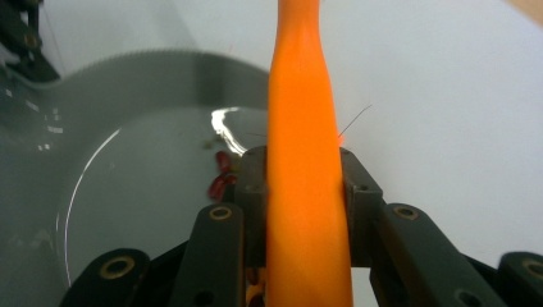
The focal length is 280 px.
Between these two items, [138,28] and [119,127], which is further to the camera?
[138,28]

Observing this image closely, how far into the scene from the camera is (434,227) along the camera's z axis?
65 mm

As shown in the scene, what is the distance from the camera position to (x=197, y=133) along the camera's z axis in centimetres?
18.4

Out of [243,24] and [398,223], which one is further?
[243,24]

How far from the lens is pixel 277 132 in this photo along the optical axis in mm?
91

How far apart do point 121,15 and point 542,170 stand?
33.9 cm

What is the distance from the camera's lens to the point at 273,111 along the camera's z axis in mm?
96

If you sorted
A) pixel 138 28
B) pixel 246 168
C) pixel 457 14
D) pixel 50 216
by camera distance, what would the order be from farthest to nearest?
pixel 457 14 → pixel 138 28 → pixel 50 216 → pixel 246 168

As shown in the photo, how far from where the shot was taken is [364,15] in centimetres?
25.1

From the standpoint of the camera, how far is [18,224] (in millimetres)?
150

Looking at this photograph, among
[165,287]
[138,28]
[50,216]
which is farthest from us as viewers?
[138,28]

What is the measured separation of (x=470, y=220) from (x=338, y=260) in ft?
0.496

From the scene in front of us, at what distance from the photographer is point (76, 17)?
219mm

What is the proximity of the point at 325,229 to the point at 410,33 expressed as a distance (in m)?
0.241

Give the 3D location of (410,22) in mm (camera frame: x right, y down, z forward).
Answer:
(128, -120, 254)

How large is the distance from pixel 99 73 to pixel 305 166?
150 millimetres

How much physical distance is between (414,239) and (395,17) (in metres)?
0.256

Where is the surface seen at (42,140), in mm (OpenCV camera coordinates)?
(-142, -8, 172)

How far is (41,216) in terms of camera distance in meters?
0.152

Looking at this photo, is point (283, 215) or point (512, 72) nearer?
point (283, 215)

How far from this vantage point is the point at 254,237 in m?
0.079

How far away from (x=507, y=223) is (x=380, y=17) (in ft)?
0.631

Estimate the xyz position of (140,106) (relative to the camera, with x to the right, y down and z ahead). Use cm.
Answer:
(-8.9, -3.1, 18.8)
